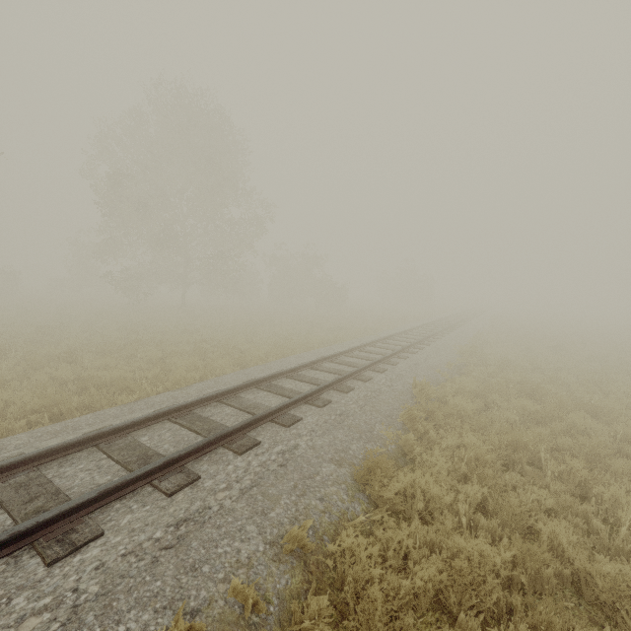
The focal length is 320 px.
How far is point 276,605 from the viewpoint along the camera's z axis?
10.3 feet

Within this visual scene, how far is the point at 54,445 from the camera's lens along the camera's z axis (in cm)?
465

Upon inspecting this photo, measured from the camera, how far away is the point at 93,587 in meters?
2.92

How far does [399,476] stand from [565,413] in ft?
19.2

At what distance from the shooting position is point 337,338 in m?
16.3

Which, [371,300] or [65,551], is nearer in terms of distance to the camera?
[65,551]

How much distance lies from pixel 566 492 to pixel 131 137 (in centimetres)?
2929

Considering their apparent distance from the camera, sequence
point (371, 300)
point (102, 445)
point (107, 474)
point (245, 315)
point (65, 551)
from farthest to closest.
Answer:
point (371, 300)
point (245, 315)
point (102, 445)
point (107, 474)
point (65, 551)

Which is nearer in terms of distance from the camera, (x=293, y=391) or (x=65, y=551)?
(x=65, y=551)

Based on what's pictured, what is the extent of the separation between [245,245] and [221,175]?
6.11 meters

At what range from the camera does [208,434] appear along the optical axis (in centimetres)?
556

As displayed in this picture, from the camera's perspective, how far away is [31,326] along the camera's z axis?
15164 millimetres

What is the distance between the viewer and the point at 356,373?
9594mm

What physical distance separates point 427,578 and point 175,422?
15.4 feet

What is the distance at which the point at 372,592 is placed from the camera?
3072mm

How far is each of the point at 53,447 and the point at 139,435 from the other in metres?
1.19

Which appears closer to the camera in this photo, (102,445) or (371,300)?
(102,445)

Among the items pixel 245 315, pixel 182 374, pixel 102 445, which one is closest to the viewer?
pixel 102 445

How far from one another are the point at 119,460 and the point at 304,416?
3.30m

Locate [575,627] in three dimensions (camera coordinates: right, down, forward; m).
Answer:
(2.77, 3.32, 3.36)

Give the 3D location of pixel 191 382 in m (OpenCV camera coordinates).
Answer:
(-3.42, 1.84, 8.71)

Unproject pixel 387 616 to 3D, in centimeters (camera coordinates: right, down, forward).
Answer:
(70, 292, 306)
